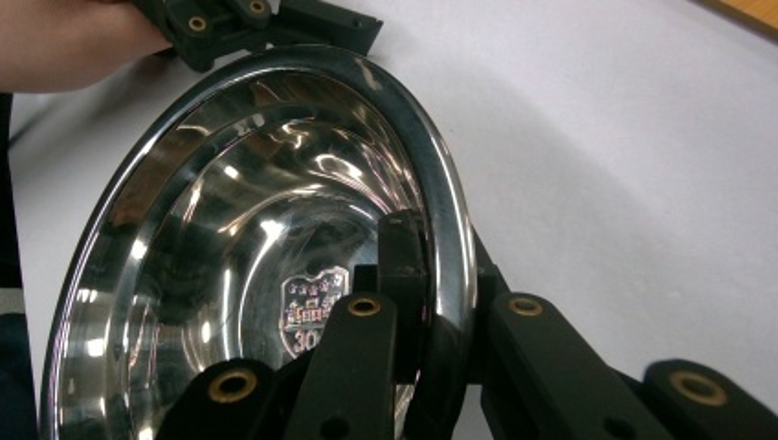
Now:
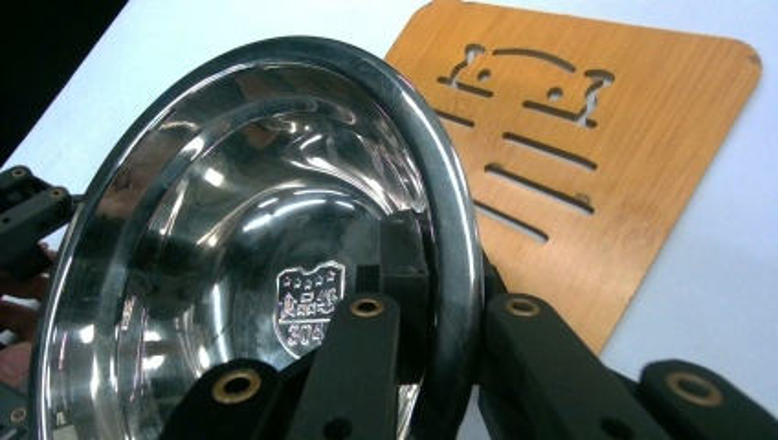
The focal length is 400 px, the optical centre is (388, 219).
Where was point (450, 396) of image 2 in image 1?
on the gripper
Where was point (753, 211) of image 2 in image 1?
out of view
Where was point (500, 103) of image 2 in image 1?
out of view
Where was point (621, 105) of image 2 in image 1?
out of view
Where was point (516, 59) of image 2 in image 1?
out of view
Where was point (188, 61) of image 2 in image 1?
out of view
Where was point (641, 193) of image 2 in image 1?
out of view
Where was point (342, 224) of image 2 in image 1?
moved
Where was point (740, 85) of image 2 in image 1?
out of view
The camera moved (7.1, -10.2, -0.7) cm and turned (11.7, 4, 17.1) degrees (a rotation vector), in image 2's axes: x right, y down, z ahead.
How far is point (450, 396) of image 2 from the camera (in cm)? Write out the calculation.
In image 1: it moves with the camera, so can't triangulate
Depth by eye ≈ 7.1 cm
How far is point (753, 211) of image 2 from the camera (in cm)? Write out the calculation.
In image 1: out of view, so can't triangulate
Depth by eye ≈ 11.5 cm
